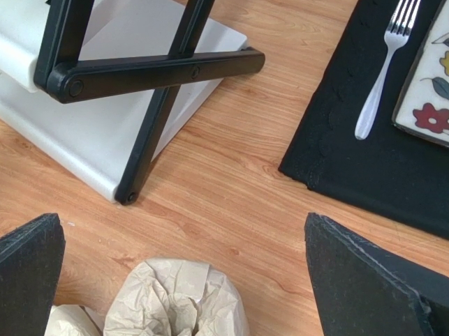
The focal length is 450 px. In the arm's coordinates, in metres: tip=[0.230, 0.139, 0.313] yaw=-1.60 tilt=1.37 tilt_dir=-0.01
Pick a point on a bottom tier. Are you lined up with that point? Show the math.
Bottom tier: at (82, 132)
Going straight down, the gripper lands at: (214, 316)
Error right in the picture ≈ -0.144 m
Error up in the picture ≈ 0.217 m
Picture right, in the arm's axes = (cos(yaw), sin(yaw)) = (cos(-1.60), sin(-1.60)) = (-0.029, -1.000)
Picture up, in the arm's axes = (-sin(yaw), cos(yaw)) = (1.000, -0.029)
Move = error right · picture right + error up · picture up = -0.144 · (-0.029, -1.000) + 0.217 · (1.000, -0.029) = (0.221, 0.138) m
Goal = tip + move = (0.230, 0.139) + (0.221, 0.138) = (0.451, 0.277) m
Distance to move = √(0.221² + 0.138²) = 0.261 m
Lined up (within 0.02 m)? 0.261 ≥ 0.02, so no
